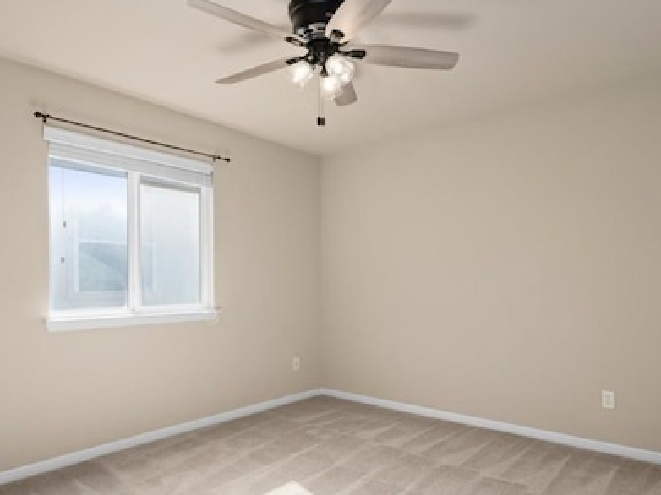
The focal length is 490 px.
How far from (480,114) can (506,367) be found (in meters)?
2.01

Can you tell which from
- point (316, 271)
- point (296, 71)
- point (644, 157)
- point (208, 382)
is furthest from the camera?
point (316, 271)

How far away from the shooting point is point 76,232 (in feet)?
11.0

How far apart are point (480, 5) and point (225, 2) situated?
1.23m

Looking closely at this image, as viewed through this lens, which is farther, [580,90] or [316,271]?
[316,271]

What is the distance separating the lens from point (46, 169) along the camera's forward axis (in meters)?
3.17

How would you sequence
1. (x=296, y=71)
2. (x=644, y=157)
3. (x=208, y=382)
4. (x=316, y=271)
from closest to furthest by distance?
(x=296, y=71) → (x=644, y=157) → (x=208, y=382) → (x=316, y=271)

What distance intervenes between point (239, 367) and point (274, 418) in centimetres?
54

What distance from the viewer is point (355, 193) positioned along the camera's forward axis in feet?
16.0

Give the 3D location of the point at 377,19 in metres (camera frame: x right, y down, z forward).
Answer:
(0.24, -1.14, 2.59)

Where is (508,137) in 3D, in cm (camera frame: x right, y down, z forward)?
(137, -83, 386)

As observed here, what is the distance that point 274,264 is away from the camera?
4.66 metres

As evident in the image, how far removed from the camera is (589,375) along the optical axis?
3373 mm

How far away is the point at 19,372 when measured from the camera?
2.94m

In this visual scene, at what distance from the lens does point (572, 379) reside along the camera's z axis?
3.44 meters

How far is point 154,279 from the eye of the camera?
3.81 m

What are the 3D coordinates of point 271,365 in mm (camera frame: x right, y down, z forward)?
(-560, 1134, 4550)

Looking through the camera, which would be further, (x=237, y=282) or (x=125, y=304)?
(x=237, y=282)

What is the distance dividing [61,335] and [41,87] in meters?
1.57

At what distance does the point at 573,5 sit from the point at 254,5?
154 centimetres

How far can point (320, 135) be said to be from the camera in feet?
14.9

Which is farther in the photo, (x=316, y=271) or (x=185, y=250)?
(x=316, y=271)

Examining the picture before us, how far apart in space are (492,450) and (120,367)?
270 centimetres
